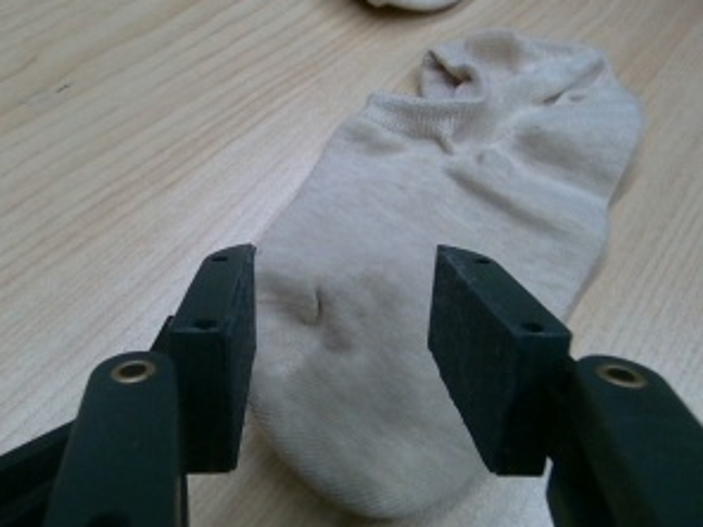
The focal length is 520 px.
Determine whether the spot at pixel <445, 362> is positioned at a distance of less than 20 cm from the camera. yep
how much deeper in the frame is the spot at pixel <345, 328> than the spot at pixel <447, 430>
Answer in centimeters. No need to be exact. About 2 cm.
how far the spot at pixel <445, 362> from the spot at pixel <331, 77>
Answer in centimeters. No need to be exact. 13 cm or so.
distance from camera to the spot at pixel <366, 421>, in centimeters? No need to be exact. Roughly 10 cm from the viewpoint.
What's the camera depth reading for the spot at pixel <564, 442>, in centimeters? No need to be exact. It's 7 cm away.
